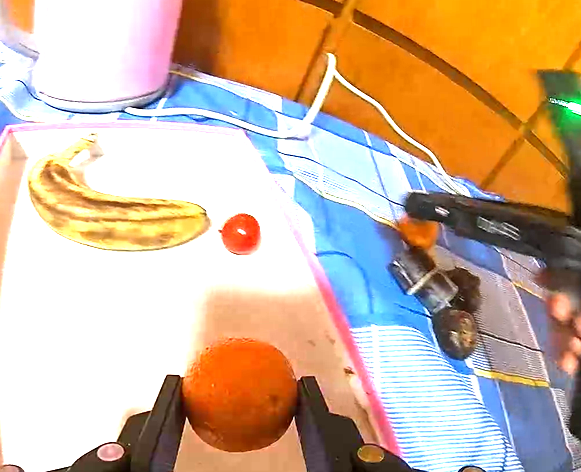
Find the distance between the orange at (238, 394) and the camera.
Approximately 0.093 m.
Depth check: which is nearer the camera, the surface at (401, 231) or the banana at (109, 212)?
The banana at (109, 212).
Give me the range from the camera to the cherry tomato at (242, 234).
Approximately 0.208 m.
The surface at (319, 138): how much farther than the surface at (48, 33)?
Approximately 0.199 m.
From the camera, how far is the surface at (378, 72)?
Approximately 0.473 m.
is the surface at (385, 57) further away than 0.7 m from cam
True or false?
False.
